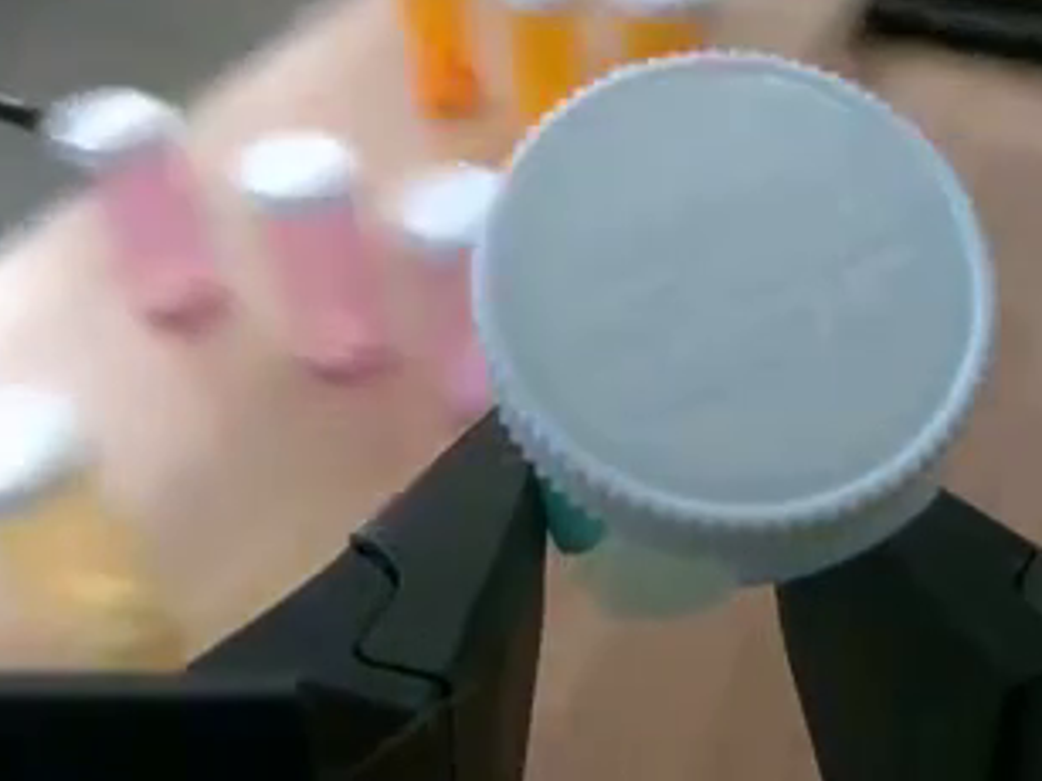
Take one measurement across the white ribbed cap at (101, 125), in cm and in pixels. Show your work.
Real span ≈ 2.9 cm
Endpoints: (49, 146), (160, 102)
Span in the image = √((160 - 49)² + (146 - 102)²) = 119 px
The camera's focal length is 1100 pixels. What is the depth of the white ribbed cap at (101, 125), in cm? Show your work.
Depth = focal length × real span / span in the image = 1100 × 2.9 / 119 = 26.8 cm
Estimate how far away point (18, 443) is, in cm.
19.6
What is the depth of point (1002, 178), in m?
0.57
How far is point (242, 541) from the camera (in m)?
0.25
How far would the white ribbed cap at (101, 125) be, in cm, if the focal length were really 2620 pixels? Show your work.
Depth = focal length × real span / span in the image = 2620 × 2.9 / 119 = 63.8 cm
